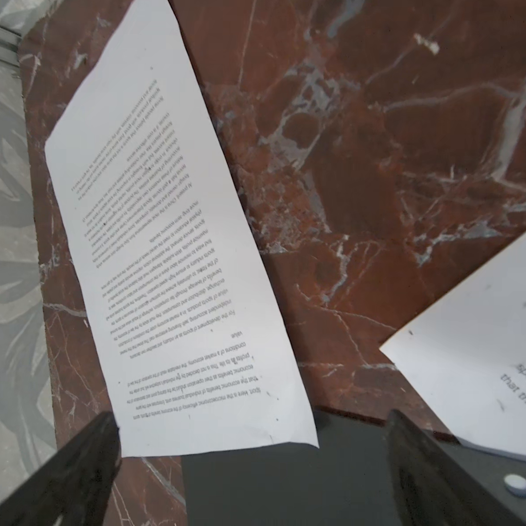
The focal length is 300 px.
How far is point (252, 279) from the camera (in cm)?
17.6
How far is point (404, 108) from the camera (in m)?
0.13
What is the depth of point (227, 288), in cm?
18.7
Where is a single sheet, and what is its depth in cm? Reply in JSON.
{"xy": [176, 269], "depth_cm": 21.4}
